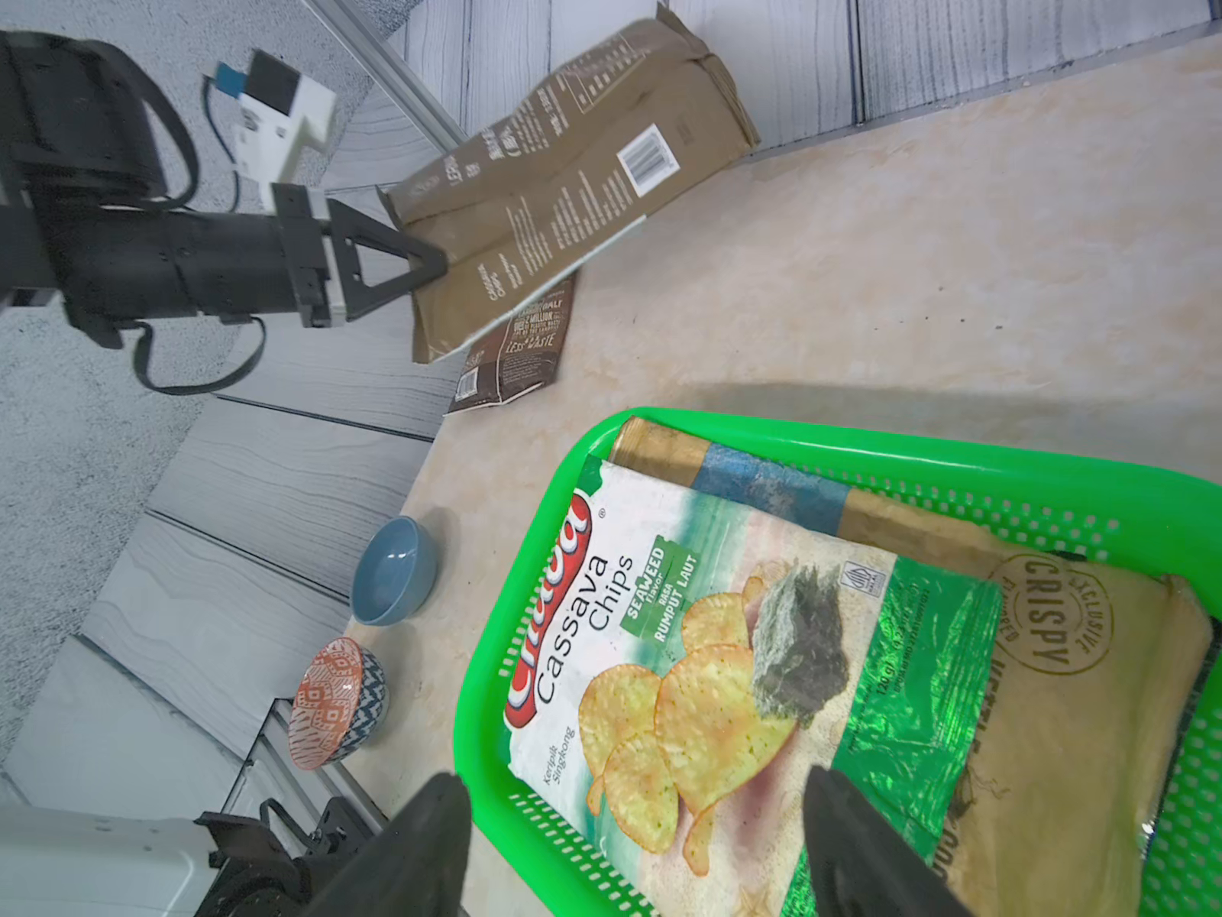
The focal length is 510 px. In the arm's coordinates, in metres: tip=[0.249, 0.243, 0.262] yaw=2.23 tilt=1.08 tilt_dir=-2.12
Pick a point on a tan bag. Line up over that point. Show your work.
Tan bag: at (1058, 714)
Spot straight below the gripper: (892, 793)
Offset right in the picture: about 0.077 m
Offset up in the picture: about 0.024 m
Picture right, in the arm's axes = (cos(yaw), sin(yaw)) = (cos(2.23), sin(2.23)) = (-0.612, 0.790)
Picture up, in the arm's axes = (-sin(yaw), cos(yaw)) = (-0.790, -0.612)
Move = offset right * picture right + offset up * picture up = 0.077 * (-0.612, 0.790) + 0.024 * (-0.790, -0.612) = (-0.066, 0.046) m
Goal = tip + move = (0.249, 0.243) + (-0.066, 0.046) = (0.183, 0.289) m
Distance to move = sqrt((-0.066)^2 + 0.046^2) = 0.080 m
Lined up already (within 0.02 m)? 0.080 >= 0.02, so no
